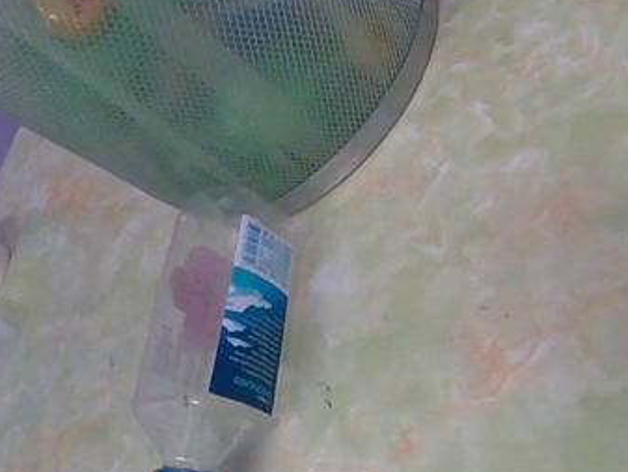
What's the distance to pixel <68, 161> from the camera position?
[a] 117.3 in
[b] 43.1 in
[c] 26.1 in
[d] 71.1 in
c
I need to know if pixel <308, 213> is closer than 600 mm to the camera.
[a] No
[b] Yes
b
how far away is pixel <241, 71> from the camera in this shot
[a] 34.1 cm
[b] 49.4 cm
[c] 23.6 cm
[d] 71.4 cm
a
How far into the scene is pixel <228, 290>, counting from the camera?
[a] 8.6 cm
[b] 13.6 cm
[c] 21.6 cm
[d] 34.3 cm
d
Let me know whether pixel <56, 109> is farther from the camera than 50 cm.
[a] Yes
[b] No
b
